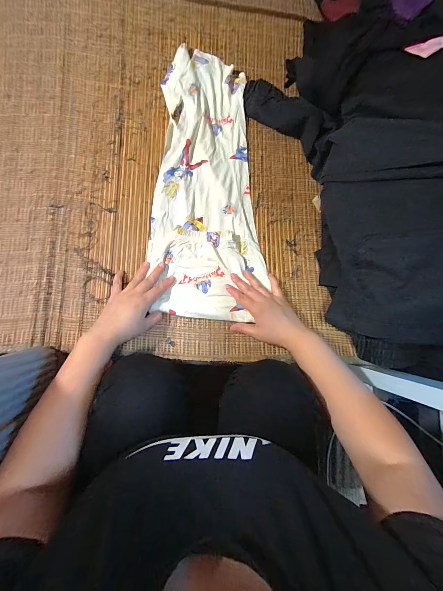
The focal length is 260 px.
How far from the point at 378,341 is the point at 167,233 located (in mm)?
409

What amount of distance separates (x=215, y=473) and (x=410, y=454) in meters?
0.24

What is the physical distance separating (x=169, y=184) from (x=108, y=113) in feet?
0.64

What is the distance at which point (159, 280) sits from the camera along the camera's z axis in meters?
0.47

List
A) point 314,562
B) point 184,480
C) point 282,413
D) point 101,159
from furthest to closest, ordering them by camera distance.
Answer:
point 101,159
point 282,413
point 184,480
point 314,562

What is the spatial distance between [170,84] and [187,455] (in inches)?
25.30

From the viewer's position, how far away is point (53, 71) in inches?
18.15

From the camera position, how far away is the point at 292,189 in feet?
1.75

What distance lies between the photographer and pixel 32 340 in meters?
0.41

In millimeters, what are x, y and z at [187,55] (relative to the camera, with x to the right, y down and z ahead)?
(-71, -491, 483)

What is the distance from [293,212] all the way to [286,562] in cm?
49.6

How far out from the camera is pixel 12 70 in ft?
1.47

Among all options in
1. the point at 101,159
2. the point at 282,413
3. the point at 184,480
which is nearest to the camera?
the point at 184,480

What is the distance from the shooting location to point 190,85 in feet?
1.62

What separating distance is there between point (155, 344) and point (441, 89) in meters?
0.57

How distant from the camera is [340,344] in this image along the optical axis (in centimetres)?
50.0

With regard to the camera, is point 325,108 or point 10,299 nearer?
point 10,299

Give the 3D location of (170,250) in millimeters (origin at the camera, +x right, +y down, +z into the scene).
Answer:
(-97, -88, 474)

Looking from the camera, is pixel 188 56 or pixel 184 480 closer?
pixel 184 480

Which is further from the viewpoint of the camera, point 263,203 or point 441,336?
point 263,203

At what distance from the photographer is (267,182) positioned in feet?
1.72

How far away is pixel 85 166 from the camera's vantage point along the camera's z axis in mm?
468

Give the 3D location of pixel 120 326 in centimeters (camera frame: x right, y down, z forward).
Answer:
(-15.7, 4.4, 39.3)
